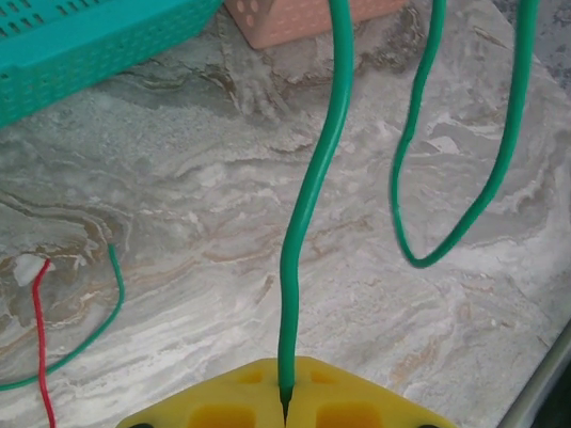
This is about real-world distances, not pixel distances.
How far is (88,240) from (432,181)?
11.55 inches

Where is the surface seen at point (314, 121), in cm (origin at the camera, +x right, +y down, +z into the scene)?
(2.5, -8.0, 36.3)

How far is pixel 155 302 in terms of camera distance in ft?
0.873

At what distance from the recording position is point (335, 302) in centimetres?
31.1

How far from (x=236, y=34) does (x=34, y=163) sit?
7.77 inches

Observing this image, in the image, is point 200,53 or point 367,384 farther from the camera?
point 200,53

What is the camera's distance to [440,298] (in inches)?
13.65

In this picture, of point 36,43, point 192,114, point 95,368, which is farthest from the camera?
point 192,114

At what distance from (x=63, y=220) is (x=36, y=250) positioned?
0.024 m

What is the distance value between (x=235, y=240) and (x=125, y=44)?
0.147m

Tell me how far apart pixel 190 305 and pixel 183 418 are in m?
0.215

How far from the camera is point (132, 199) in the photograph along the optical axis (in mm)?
284

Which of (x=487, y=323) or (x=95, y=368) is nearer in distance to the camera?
(x=95, y=368)

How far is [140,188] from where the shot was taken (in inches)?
11.36

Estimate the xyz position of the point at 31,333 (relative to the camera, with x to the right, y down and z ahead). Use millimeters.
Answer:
(-147, 69, 236)

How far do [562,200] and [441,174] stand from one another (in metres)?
0.159

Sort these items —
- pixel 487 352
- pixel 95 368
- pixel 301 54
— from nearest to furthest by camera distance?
1. pixel 95 368
2. pixel 487 352
3. pixel 301 54

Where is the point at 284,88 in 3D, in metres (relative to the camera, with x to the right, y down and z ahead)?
(-0.001, -0.108, 0.363)

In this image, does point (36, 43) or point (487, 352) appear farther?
point (487, 352)

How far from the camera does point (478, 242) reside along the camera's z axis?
382 mm

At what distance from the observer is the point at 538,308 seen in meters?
0.382

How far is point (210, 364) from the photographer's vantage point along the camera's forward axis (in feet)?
0.870

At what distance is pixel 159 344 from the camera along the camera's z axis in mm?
259
